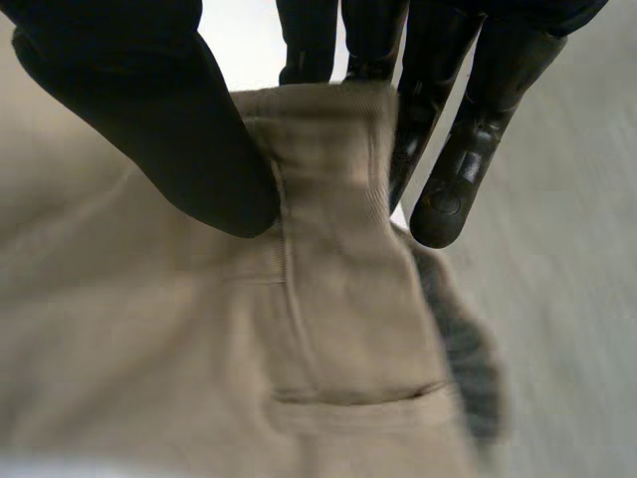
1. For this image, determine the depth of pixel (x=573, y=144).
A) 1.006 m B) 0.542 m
B
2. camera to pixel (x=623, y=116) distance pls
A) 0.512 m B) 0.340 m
A
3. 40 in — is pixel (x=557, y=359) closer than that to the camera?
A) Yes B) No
A
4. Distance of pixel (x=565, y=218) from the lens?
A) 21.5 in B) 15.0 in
A
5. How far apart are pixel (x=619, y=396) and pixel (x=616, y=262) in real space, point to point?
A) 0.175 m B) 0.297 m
A
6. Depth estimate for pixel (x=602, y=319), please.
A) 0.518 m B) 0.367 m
A
